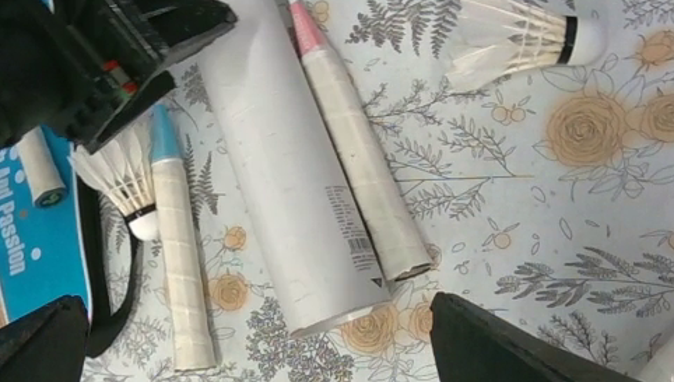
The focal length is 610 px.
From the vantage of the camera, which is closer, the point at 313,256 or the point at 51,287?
the point at 313,256

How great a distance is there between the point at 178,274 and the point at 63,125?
0.14m

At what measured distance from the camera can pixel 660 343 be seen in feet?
1.11

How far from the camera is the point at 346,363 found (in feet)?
1.30

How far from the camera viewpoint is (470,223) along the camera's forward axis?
382 millimetres

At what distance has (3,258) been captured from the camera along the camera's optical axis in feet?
1.67

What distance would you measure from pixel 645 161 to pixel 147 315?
353mm

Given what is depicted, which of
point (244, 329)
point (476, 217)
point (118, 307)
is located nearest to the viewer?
point (476, 217)

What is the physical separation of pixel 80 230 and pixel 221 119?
0.583 feet

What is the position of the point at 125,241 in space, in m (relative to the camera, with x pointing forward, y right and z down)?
(0.479, -0.175, 0.041)

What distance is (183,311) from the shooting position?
419 millimetres

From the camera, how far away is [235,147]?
15.10 inches

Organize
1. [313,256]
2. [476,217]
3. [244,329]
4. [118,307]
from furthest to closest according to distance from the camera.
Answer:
[118,307] → [244,329] → [476,217] → [313,256]

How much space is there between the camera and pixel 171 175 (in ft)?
1.46

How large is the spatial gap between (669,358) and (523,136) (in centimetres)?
14.4

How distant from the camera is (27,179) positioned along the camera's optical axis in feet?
1.70

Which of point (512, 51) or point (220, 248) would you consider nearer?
point (512, 51)

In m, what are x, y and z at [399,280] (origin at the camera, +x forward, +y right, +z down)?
(0.391, 0.038, 0.058)

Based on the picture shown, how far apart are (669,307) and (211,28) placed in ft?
0.96

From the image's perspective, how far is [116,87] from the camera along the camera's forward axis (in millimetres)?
309

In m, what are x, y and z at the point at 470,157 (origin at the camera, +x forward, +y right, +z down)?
(0.389, 0.081, -0.020)

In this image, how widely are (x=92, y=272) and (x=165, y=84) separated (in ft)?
0.55

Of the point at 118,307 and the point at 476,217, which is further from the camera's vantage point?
the point at 118,307
